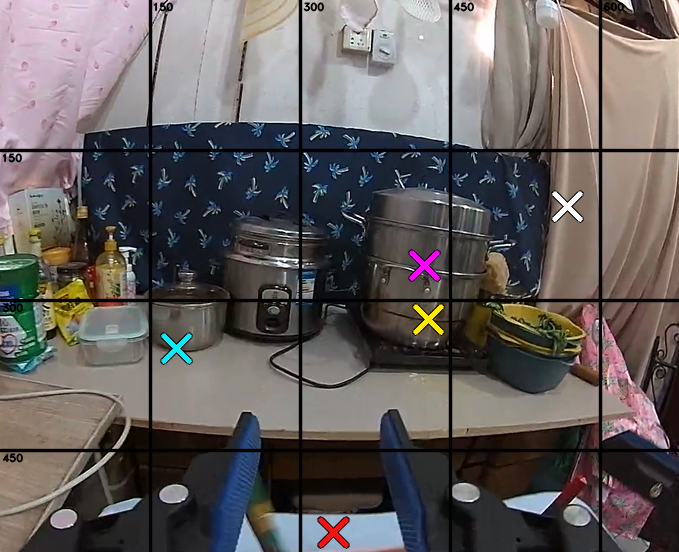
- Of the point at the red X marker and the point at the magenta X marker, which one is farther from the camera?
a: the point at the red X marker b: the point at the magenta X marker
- b
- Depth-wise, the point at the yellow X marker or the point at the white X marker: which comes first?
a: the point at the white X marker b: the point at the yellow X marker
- b
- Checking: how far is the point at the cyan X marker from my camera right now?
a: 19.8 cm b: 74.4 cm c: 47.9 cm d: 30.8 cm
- b
